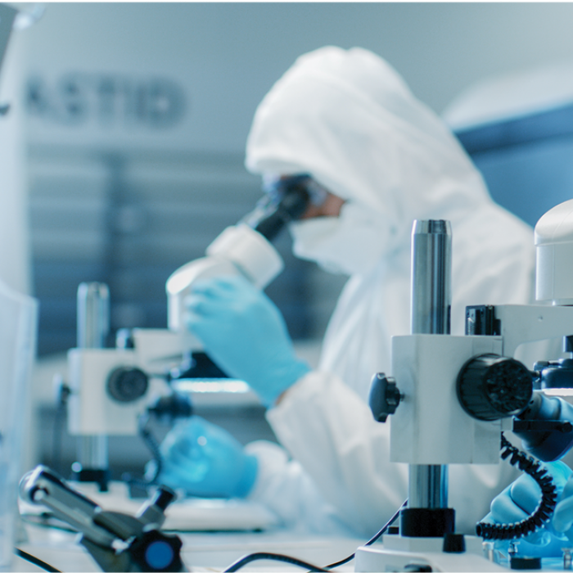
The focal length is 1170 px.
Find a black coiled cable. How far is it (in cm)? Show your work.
Position in the image: (540, 508)
Edges: (511, 539), (534, 458)
Apparent span = sqrt((534 - 511)**2 + (539 - 458)**2) = 84 px
Real span ~ 6.1 cm
Distance = focal length * real span / apparent span = 1170 * 6.1 / 84 = 85.0 cm
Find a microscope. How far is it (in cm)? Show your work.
Position in the image: (170, 347)
Edges: (74, 477), (305, 175)
Apparent span = sqrt((305 - 74)**2 + (477 - 175)**2) = 380 px
Real span ~ 46.5 cm
Distance = focal length * real span / apparent span = 1170 * 46.5 / 380 = 143.2 cm
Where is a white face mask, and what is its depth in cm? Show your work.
Position in the image: (342, 240)
Edges: (293, 241), (388, 238)
Apparent span = sqrt((388 - 293)**2 + (241 - 238)**2) = 95 px
Real span ~ 12.1 cm
Distance = focal length * real span / apparent span = 1170 * 12.1 / 95 = 149.0 cm
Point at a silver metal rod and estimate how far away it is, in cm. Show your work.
Position in the image: (430, 323)
Edges: (427, 507), (432, 220)
Apparent span = sqrt((432 - 427)**2 + (507 - 220)**2) = 287 px
Real span ~ 20.9 cm
Distance = focal length * real span / apparent span = 1170 * 20.9 / 287 = 85.2 cm
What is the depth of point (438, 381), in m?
0.829
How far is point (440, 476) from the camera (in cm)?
84.7
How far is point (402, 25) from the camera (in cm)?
164.7
